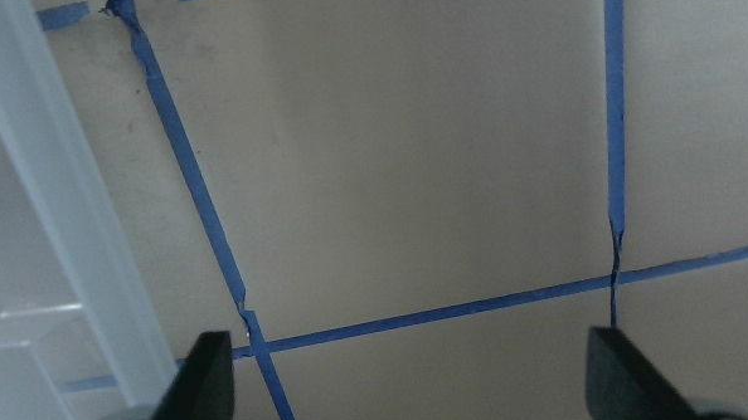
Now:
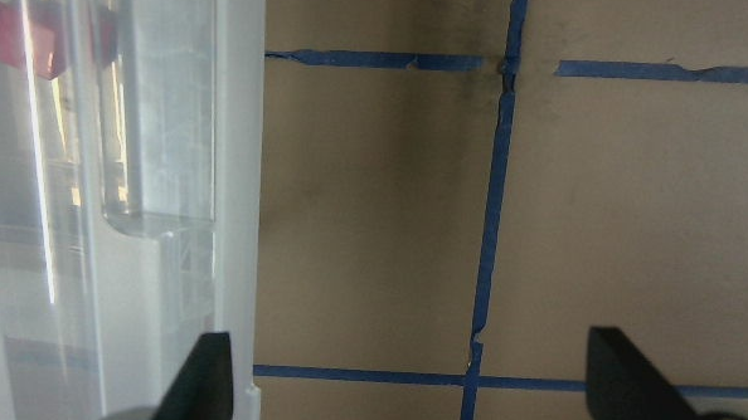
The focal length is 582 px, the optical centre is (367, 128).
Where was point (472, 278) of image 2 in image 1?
[207, 249]
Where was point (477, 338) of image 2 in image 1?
[245, 306]
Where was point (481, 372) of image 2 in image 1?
[267, 338]
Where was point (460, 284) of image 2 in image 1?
[197, 259]
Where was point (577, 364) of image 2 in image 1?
[364, 305]
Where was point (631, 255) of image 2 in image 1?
[370, 181]
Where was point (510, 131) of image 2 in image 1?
[164, 80]
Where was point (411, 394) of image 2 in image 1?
hidden
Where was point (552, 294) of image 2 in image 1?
[302, 243]
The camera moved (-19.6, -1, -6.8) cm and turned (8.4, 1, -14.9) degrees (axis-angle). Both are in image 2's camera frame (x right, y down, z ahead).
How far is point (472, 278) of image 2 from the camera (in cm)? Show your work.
Match in image 1: (207, 249)
Lens distortion: small
Without the rotation = (207, 249) rotated by (-8.4, -1, 14.9) degrees = (152, 292)
Shift in x = 152 - 472 = -320 px
Pixels from centre = 152 - 367 = -215 px
Depth = (focal length × move right - pixels from centre × move ahead) / shift = (582 × (-19.6) - (-215) × (-6.8)) / (-320) = (-11407.2 - 1462) / (-320) = -12869.2 / (-320) = 40.2 cm
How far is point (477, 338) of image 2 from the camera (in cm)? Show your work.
Match in image 1: (245, 306)
Lens distortion: small
Without the rotation = (245, 306) rotated by (-8.4, -1, 14.9) degrees = (172, 362)
Shift in x = 172 - 477 = -305 px
Pixels from centre = 172 - 367 = -195 px
Depth = (focal length × move right - pixels from centre × move ahead) / shift = (582 × (-19.6) - (-195) × (-6.8)) / (-305) = (-11407.2 - 1326) / (-305) = -12733.2 / (-305) = 41.7 cm
